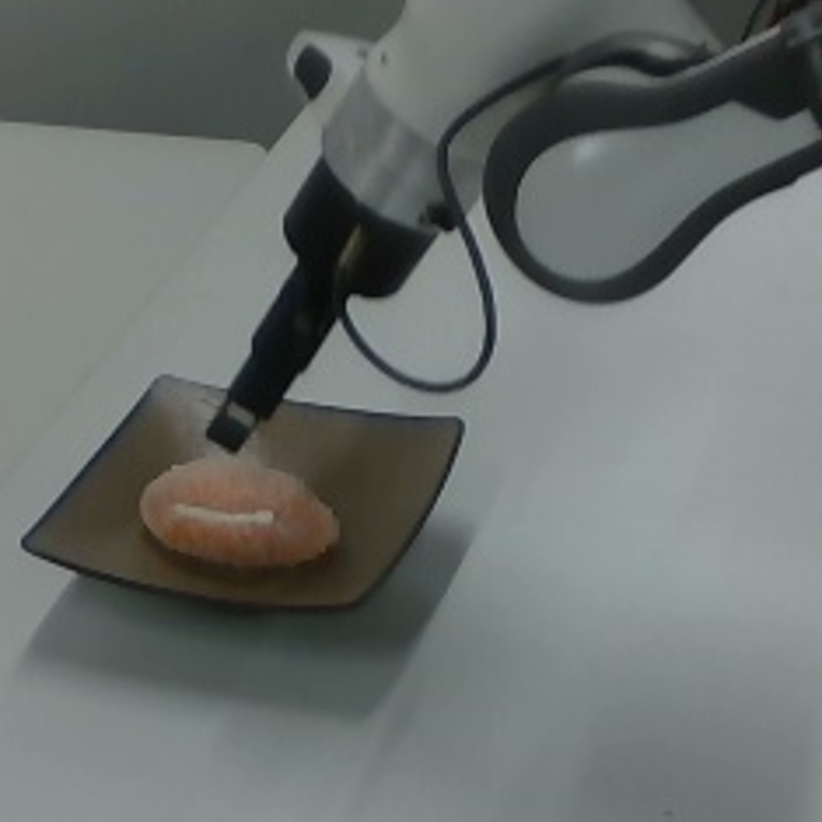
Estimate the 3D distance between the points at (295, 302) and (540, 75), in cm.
17.8
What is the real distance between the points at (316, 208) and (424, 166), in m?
0.071
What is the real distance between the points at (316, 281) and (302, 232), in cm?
2.6
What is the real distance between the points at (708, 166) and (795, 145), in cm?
3.7
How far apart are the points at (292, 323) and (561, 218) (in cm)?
19.4
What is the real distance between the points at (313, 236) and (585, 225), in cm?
19.9
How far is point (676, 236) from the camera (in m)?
0.944
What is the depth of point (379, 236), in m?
1.088
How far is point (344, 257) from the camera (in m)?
1.099
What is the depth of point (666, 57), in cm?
98.7
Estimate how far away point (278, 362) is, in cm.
110.9
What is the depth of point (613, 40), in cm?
100.7
